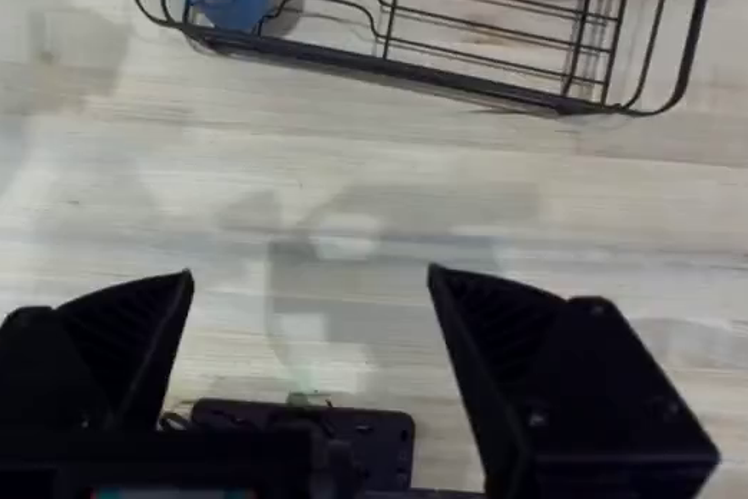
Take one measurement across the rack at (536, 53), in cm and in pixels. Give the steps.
True size ≈ 37.4 cm
Opposite edges: (212, 49), (695, 49)
Apparent size = 695 - 212 = 483 px
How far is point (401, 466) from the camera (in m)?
0.469
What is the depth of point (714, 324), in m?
0.473
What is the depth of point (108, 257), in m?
0.473
